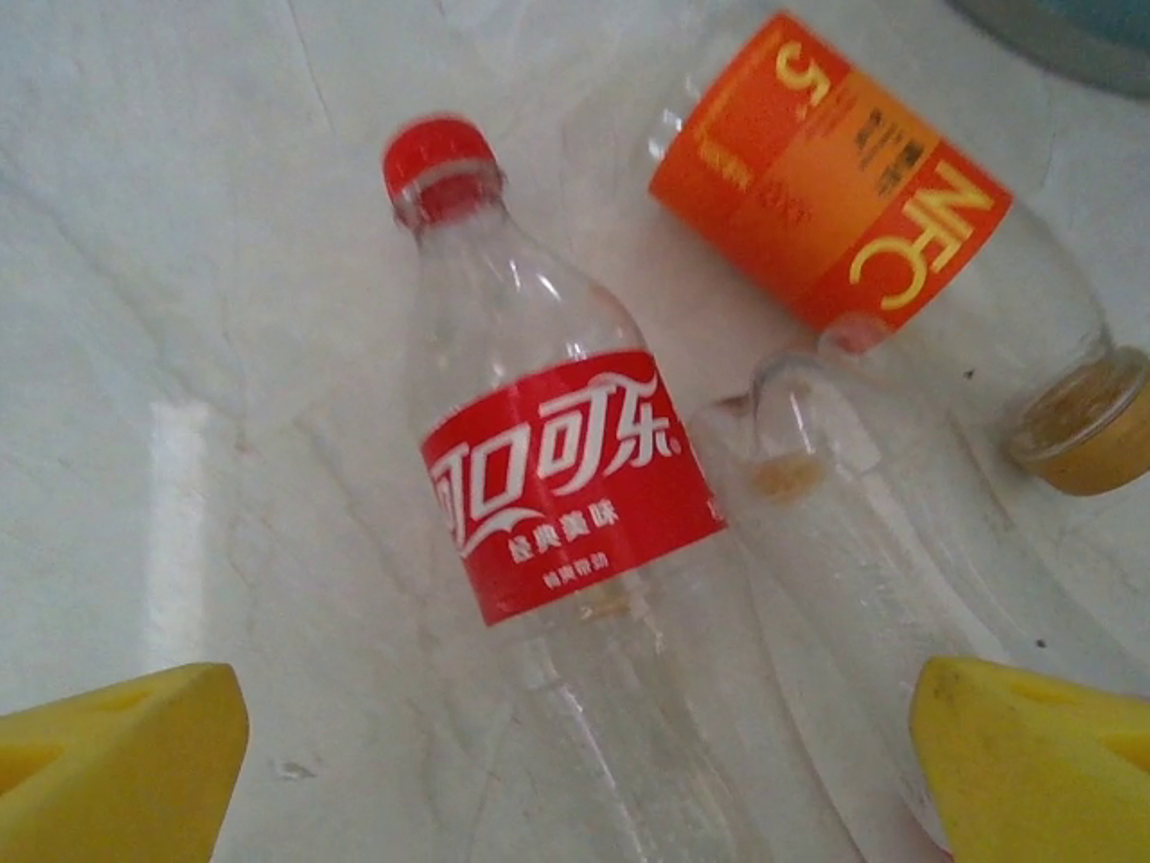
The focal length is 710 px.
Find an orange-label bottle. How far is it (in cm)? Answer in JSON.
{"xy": [849, 207], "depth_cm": 17.0}
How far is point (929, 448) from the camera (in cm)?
16.4
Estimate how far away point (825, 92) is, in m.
0.169
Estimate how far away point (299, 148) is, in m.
0.226
